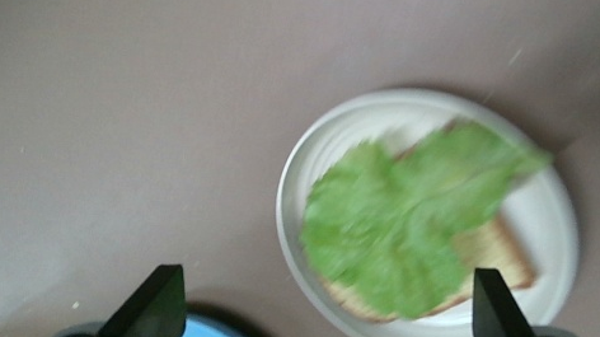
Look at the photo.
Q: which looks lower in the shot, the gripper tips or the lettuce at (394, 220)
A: The gripper tips.
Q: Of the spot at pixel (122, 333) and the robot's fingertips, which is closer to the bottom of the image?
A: The spot at pixel (122, 333).
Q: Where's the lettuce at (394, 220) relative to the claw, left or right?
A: Right.
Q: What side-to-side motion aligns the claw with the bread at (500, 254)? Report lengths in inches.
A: Right by 4 inches.
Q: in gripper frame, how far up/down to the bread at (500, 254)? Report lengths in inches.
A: Down by 2 inches.
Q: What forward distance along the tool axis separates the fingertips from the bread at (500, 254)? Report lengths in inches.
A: 5 inches.
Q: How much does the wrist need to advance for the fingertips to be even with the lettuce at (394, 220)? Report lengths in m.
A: 0.16 meters.
